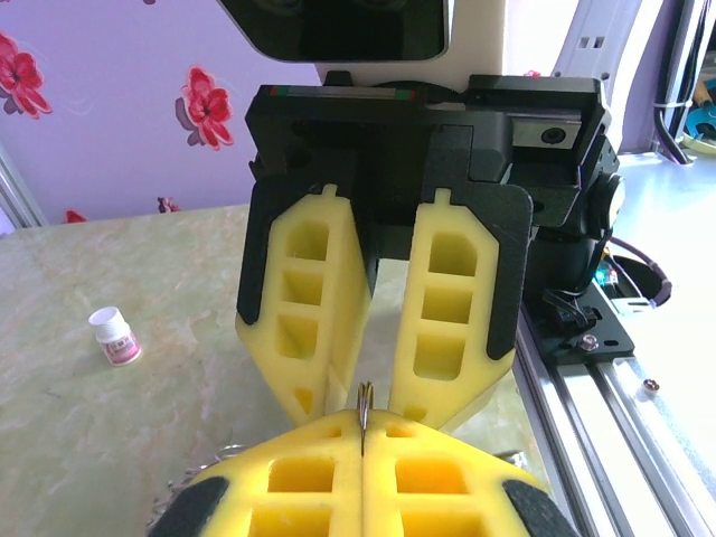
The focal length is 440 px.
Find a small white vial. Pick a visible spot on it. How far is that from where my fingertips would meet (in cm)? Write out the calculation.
Where the fingertips would meet: pixel (363, 405), depth: about 9.5 cm
Small white vial: pixel (113, 332), depth: about 39.1 cm
Ahead = object depth - fingertip depth = 39.1 - 9.5 = 29.6 cm
Right of the fingertips: about -22.0 cm
Down from the fingertips: about 2.8 cm
Straight-line distance = sqrt(ahead^2 + right^2 + down^2) = sqrt(29.6^2 + (-22.0)^2 + 2.8^2) = 37.0 cm
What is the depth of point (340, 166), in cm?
11.6
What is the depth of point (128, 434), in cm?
34.1
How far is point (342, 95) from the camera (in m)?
0.12
